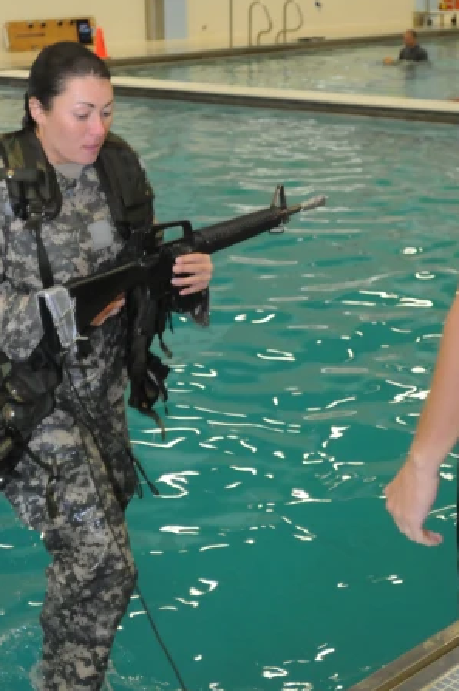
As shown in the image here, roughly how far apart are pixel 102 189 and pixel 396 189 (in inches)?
311

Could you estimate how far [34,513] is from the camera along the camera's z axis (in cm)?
320

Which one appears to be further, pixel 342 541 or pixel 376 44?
pixel 376 44

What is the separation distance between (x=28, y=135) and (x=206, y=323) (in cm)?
71

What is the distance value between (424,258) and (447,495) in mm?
3536

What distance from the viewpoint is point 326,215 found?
393 inches

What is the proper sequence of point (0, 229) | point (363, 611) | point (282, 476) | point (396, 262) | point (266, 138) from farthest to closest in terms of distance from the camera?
point (266, 138) > point (396, 262) > point (282, 476) > point (363, 611) > point (0, 229)

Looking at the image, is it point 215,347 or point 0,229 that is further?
point 215,347

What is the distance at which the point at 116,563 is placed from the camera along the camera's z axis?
320 cm

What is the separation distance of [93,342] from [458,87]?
15612mm

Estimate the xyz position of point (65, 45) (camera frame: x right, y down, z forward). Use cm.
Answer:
(-41, -76, 315)

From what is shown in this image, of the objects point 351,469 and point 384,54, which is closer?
point 351,469

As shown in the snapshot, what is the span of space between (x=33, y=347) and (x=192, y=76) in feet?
57.9

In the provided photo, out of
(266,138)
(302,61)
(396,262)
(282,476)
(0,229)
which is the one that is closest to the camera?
(0,229)

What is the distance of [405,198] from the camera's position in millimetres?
10528

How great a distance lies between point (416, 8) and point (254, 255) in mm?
24095

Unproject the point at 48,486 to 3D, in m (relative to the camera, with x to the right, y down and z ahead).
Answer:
(-0.45, 0.35, 3.15)

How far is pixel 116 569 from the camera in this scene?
3.21 meters

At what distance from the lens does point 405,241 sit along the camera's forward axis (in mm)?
9068

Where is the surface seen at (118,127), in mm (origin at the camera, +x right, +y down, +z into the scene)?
(-1292, -2529, 14538)

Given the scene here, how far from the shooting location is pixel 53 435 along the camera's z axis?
3.17 meters

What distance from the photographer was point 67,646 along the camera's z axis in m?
3.28

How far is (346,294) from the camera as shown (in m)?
7.81
